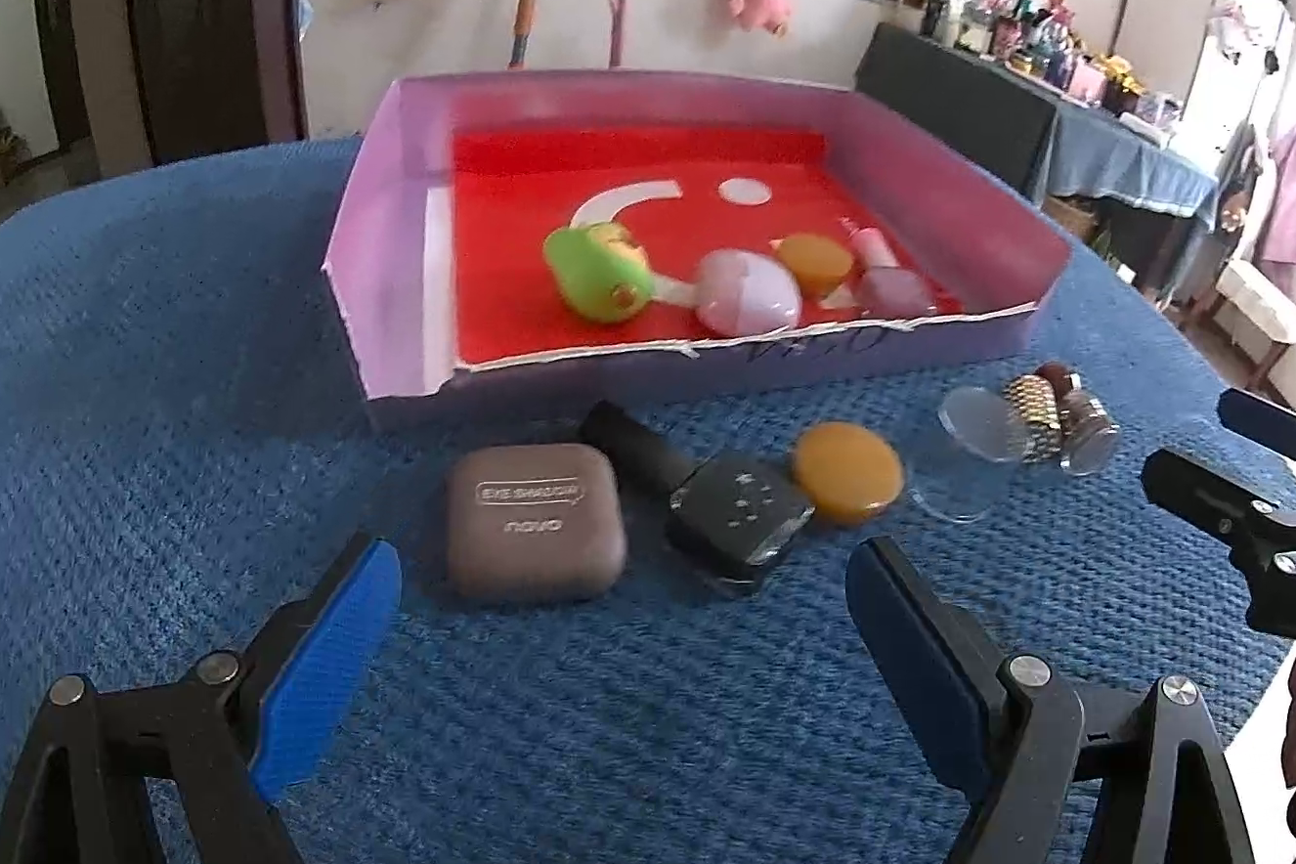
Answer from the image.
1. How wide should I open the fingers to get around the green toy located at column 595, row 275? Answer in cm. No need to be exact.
4 cm
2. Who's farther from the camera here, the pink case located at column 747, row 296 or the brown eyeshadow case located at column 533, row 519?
The pink case
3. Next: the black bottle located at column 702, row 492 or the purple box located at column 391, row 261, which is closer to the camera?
The black bottle
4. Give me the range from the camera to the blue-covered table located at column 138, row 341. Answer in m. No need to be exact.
0.22 m
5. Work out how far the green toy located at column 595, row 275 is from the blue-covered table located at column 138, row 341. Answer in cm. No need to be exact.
22 cm
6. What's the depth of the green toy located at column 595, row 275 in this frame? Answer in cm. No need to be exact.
24 cm
